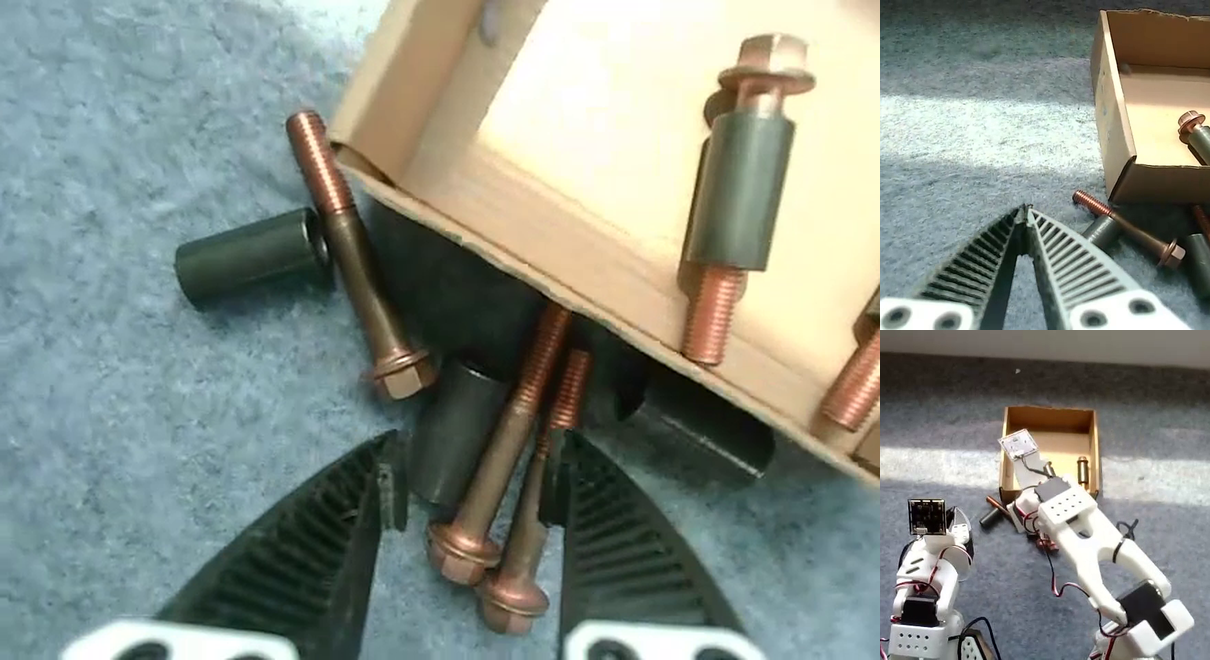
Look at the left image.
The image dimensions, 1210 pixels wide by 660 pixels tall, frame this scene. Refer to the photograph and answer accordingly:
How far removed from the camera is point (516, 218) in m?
0.158

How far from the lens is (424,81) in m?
0.135

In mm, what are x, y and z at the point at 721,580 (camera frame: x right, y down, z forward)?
(72, 68, 169)

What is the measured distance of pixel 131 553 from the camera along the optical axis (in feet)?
0.574

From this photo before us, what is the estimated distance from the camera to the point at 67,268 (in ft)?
0.544

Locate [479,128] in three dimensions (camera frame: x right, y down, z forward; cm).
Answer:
(0.6, -5.1, 15.5)

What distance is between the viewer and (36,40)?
0.160 metres

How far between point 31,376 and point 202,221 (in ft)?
0.214

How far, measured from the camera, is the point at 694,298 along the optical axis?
0.158 metres

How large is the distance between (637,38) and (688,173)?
35mm

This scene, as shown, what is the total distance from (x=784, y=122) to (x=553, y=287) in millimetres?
68

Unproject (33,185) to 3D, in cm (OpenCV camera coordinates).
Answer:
(-11.2, -3.8, 16.4)

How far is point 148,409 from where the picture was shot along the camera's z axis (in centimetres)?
17.0

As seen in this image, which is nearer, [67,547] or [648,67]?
[648,67]

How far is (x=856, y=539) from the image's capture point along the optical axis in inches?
6.53

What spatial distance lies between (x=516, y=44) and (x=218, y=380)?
4.57 inches

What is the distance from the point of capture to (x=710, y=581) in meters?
0.088

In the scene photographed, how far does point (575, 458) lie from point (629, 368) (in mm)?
48

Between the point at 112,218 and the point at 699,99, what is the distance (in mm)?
153

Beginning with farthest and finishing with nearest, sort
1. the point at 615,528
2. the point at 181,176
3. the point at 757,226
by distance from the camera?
the point at 181,176
the point at 757,226
the point at 615,528

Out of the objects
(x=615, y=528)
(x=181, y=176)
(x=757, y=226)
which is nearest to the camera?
(x=615, y=528)

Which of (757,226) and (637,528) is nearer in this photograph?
(637,528)

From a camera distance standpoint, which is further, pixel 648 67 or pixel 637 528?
pixel 648 67
